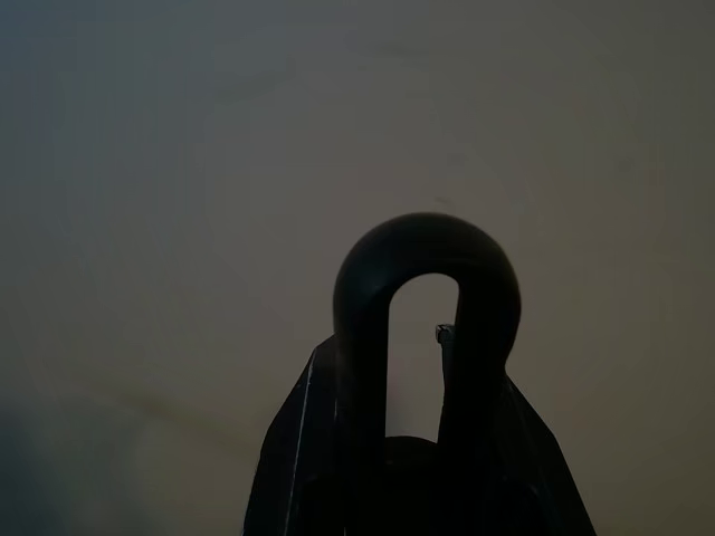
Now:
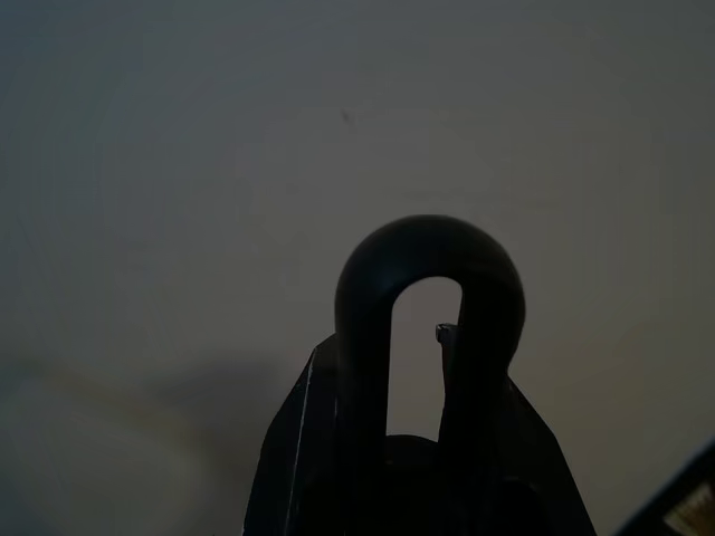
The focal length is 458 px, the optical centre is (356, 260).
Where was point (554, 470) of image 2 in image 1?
on the gripper
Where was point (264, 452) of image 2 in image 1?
on the gripper
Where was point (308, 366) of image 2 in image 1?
on the gripper
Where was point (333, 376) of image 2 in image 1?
on the gripper
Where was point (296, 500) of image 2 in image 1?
on the gripper
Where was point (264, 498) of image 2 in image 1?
on the gripper
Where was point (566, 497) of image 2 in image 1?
on the gripper
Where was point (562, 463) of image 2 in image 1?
on the gripper
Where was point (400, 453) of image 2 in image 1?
on the gripper
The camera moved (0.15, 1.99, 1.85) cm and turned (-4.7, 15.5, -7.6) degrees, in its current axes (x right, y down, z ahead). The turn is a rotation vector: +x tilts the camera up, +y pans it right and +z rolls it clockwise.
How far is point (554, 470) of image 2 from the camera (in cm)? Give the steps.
Same point in image 1: it moves with the camera, so can't triangulate
Depth ≈ 6.6 cm
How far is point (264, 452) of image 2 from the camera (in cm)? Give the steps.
Same point in image 1: it moves with the camera, so can't triangulate
Depth ≈ 7.2 cm
